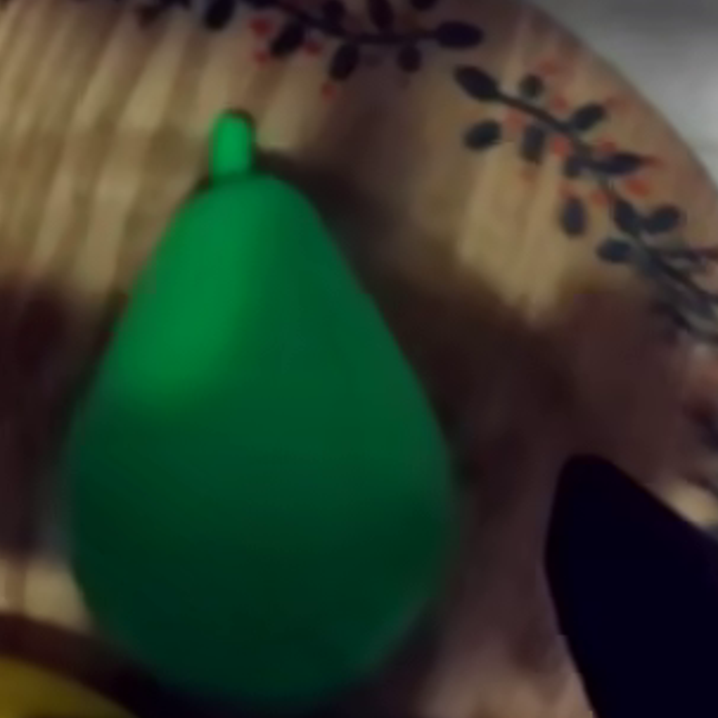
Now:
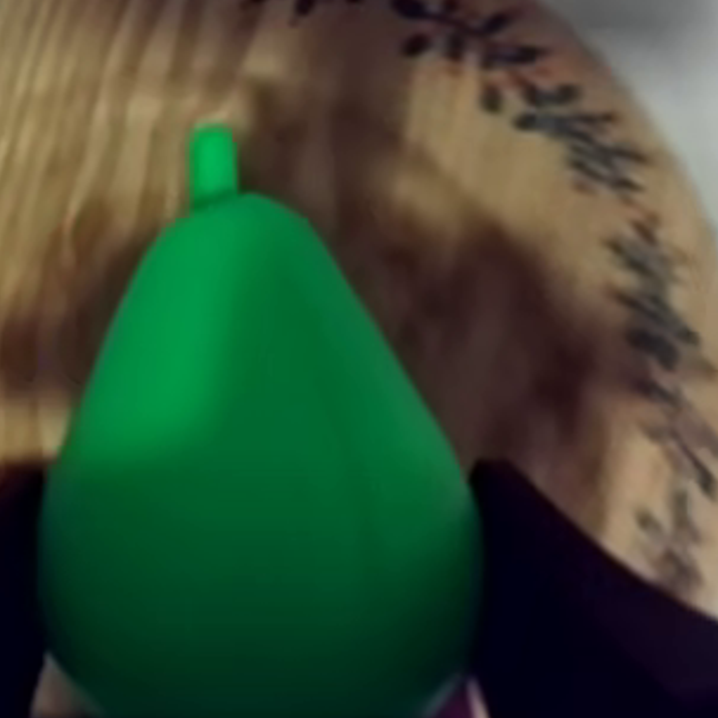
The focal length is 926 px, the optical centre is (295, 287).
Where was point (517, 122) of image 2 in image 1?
[601, 250]
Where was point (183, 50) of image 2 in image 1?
[177, 111]
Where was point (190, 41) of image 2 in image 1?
[188, 99]
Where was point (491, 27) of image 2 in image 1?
[582, 123]
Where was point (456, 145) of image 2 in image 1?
[522, 272]
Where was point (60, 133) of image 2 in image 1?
[8, 205]
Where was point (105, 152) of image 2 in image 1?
[64, 237]
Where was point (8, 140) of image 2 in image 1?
out of view
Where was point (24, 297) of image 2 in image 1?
out of view
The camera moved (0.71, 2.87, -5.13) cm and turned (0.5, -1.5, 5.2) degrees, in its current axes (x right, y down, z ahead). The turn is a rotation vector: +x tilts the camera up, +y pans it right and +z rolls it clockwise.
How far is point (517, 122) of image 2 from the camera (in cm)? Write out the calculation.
In image 1: (601, 250)
Lens distortion: too large to triangulate
Estimated depth ≈ 21.5 cm
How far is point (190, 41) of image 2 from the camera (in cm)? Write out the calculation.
In image 1: (188, 99)
Lens distortion: too large to triangulate
Estimated depth ≈ 21.6 cm
